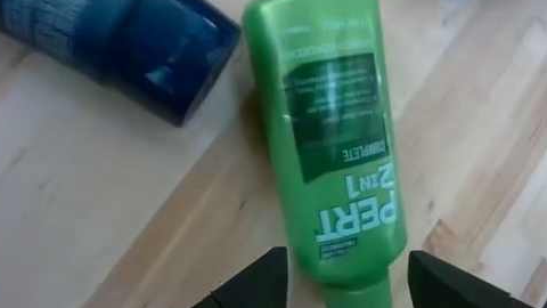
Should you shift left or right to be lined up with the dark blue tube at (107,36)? left
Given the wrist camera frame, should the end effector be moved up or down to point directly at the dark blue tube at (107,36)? up
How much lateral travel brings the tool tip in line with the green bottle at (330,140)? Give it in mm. 6 to the left
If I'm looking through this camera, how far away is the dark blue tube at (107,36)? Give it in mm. 73
